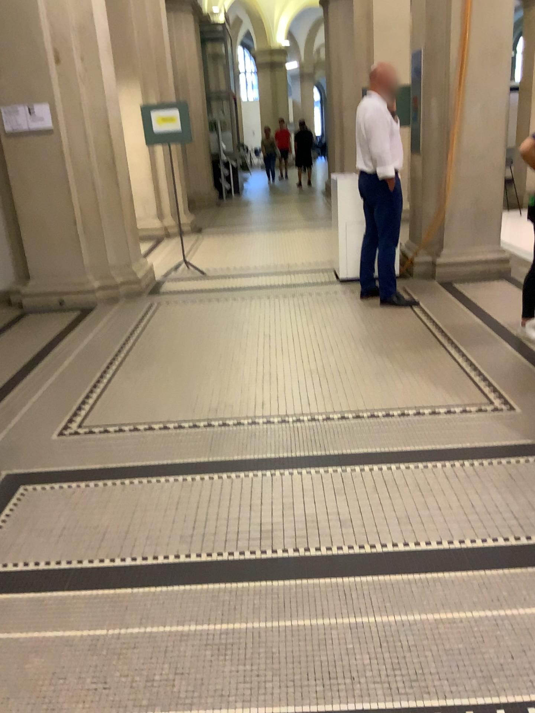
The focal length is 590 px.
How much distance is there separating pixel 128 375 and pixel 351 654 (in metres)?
2.44

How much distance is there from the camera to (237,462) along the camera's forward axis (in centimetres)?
271

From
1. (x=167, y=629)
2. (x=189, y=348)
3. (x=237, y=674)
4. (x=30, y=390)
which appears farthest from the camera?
(x=189, y=348)

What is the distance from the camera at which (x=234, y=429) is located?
119 inches

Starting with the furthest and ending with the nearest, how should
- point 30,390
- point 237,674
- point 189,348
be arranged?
point 189,348 → point 30,390 → point 237,674

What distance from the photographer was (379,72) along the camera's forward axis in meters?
4.67

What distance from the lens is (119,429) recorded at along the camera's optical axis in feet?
10.2

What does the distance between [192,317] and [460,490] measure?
9.42 ft

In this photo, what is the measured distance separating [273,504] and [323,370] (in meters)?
1.36

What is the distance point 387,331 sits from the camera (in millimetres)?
4168

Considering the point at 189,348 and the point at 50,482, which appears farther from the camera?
the point at 189,348

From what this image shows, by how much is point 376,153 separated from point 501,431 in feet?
8.92

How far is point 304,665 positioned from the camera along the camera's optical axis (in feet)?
5.48

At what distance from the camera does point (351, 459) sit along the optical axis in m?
2.66

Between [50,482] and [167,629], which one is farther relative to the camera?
[50,482]

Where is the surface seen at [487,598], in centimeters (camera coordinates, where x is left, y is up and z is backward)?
(-69, -78, -185)

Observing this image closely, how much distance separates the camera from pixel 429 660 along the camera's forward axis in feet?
5.45

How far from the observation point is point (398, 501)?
7.70ft

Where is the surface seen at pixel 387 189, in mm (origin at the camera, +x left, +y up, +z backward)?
(-980, 1290, -4805)

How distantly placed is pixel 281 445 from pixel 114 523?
0.86 metres

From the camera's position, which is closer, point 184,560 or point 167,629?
point 167,629

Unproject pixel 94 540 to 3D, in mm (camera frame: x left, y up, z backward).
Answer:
(651, -727, -2252)

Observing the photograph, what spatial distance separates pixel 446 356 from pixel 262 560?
2.07 m
